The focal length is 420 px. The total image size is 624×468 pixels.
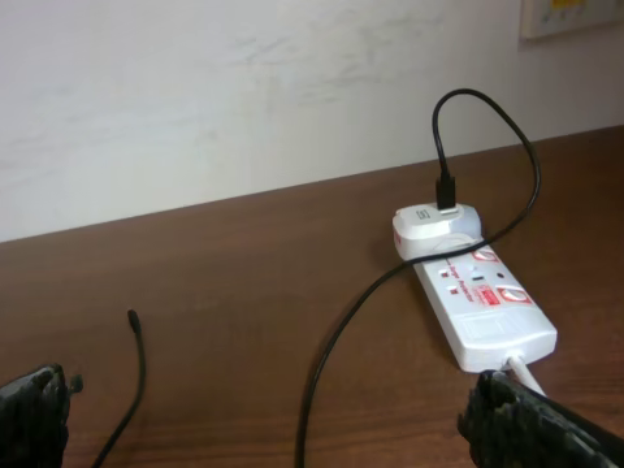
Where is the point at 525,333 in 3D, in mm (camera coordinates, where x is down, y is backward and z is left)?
(66, -292, -141)

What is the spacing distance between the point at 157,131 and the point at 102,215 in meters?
0.165

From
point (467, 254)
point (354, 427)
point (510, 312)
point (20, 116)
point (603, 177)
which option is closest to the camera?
point (354, 427)

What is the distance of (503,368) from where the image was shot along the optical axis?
0.964 feet

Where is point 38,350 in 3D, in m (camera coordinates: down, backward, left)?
(0.113, -0.383, 0.264)

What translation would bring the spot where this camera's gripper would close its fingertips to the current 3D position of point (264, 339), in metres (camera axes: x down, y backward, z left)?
(0.055, -0.261, 0.032)

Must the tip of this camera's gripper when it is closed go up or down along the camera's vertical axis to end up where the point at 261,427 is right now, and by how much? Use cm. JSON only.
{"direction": "down", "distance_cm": 9.6}

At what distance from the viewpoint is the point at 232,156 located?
597 millimetres

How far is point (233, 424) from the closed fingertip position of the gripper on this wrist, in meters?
0.221

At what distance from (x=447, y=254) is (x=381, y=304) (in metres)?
0.070

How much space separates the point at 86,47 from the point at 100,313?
1.116 feet

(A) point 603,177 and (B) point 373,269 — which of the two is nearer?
(B) point 373,269

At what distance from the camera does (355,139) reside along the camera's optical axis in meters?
0.601

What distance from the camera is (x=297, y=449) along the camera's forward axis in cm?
26.7

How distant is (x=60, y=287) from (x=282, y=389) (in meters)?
0.329

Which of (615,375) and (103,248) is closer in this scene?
(615,375)

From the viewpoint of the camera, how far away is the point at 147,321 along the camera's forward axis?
39.9 centimetres

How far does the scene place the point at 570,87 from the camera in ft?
1.933

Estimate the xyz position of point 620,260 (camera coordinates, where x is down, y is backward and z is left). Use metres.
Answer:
(0.023, -0.378, -0.259)

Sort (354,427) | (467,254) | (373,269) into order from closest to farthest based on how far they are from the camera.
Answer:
(354,427) → (467,254) → (373,269)

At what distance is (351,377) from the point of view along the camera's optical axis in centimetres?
31.1

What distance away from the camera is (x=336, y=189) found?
0.593 metres

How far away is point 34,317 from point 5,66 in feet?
1.092

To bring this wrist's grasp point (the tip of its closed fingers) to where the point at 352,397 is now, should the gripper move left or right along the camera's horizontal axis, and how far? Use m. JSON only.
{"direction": "right", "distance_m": 0.037}

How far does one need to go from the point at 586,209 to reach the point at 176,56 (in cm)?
50.1

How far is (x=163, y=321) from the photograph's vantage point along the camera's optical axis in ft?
1.298

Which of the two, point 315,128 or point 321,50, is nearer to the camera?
point 321,50
